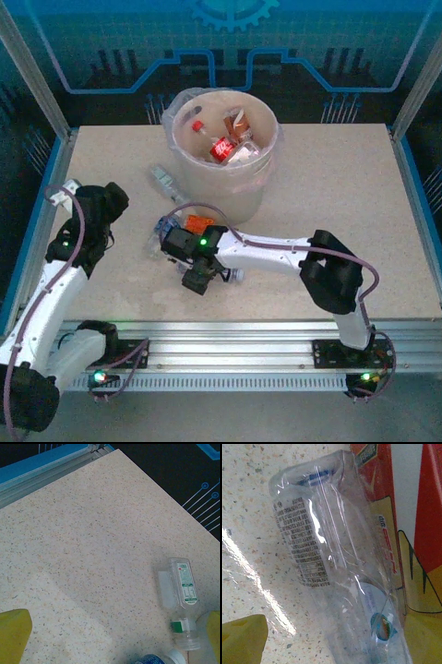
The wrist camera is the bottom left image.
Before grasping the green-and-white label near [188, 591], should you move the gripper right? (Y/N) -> Y
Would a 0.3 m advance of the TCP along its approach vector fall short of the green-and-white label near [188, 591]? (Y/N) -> N
